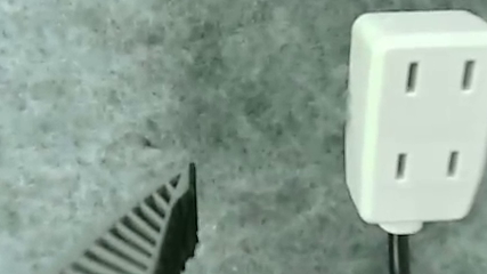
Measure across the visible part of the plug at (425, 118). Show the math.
True size ≈ 4.8 cm
Endpoints: (419, 228), (431, 12)
Apparent size = √((431 - 419)² + (228 - 12)²) = 216 px
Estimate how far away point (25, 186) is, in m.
0.123
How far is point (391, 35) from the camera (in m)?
0.100
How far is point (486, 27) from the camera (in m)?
0.103
